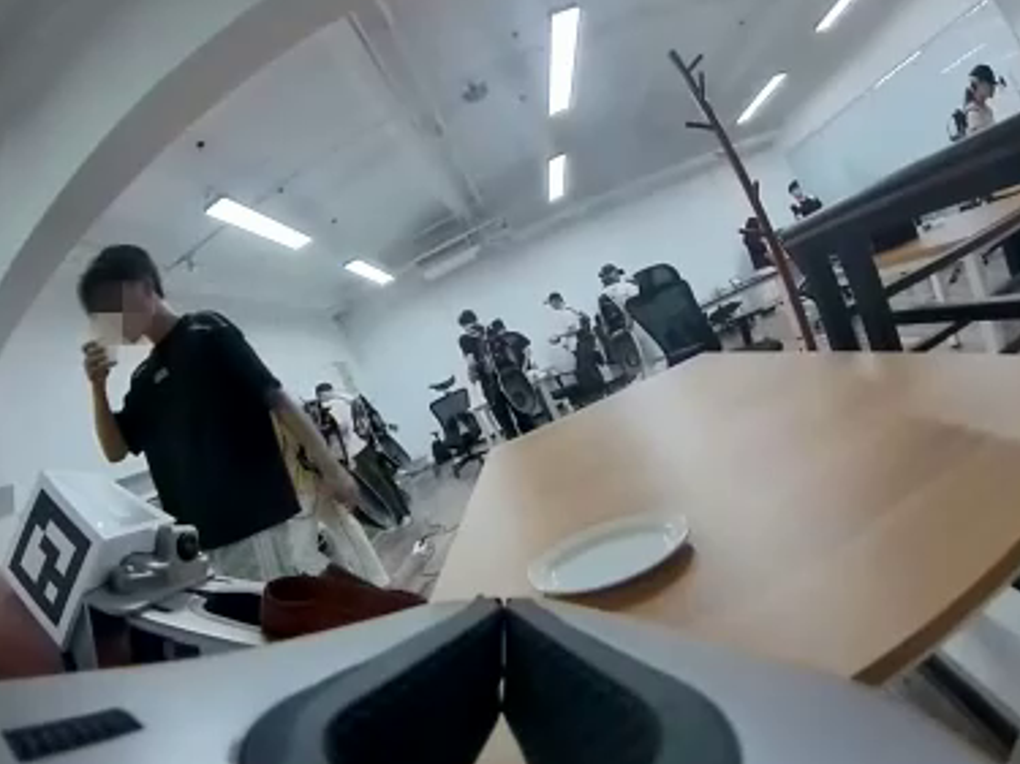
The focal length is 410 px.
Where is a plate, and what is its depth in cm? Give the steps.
Position in the image: (610, 553)
Endpoints: (531, 589), (688, 526)
Apparent span = √((688 − 531)² + (589 − 526)²) = 169 px
Real span ≈ 16.2 cm
Depth = focal length × real span / apparent span = 410 × 16.2 / 169 = 39.3 cm
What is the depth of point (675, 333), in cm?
207.2
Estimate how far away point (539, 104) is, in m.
3.380
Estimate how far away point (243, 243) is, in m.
3.340
